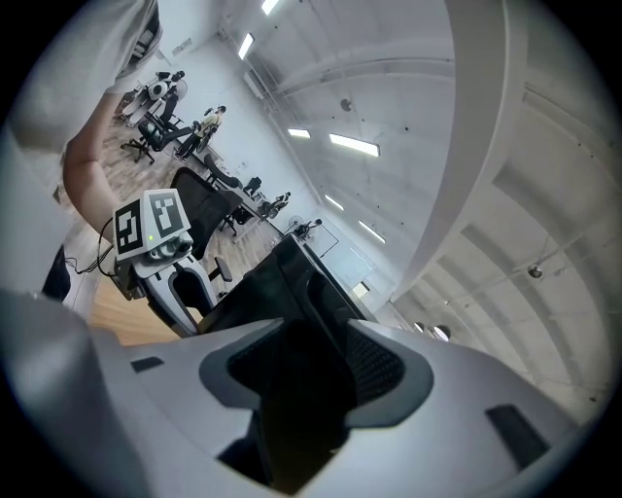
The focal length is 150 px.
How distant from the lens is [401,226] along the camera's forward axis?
4.622m

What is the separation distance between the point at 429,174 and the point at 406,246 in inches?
129.00

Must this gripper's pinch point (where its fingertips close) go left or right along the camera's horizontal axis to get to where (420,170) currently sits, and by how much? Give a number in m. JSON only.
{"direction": "right", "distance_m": 2.216}

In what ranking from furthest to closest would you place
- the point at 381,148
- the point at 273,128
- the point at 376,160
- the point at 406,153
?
the point at 273,128 → the point at 376,160 → the point at 381,148 → the point at 406,153

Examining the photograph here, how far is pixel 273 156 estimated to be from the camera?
5426 mm

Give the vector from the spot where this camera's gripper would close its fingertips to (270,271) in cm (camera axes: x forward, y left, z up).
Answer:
(2.5, 3.2, 3.1)

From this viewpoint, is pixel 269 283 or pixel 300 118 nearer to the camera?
pixel 269 283

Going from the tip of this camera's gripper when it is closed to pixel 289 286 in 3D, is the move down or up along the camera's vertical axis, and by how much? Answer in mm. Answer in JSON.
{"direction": "up", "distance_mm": 21}

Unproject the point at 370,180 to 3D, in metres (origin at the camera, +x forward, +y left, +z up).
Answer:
(4.241, -1.817, 2.159)

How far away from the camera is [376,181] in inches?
158.85

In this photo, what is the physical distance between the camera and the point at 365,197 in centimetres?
532.4

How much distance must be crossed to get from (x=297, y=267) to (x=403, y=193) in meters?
4.328

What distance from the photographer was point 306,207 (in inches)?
295.71

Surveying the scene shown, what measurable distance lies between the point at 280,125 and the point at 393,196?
4944mm

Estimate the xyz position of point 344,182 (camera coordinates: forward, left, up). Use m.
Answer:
(5.822, -1.313, 2.792)

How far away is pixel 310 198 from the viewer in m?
7.379

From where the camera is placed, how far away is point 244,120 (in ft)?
13.251

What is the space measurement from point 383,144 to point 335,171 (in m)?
3.158

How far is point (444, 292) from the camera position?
4.038 m

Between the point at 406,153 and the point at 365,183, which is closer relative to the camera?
the point at 406,153

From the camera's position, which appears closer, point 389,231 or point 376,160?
point 376,160

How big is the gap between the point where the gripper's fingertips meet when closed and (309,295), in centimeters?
1.8

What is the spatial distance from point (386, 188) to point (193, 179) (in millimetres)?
4456

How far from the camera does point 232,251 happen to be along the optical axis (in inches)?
104.62

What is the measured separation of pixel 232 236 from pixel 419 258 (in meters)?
3.604

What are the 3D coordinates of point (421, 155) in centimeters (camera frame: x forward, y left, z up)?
(212.6, -203.7, 176.5)

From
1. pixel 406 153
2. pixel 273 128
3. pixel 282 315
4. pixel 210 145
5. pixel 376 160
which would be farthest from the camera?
pixel 273 128
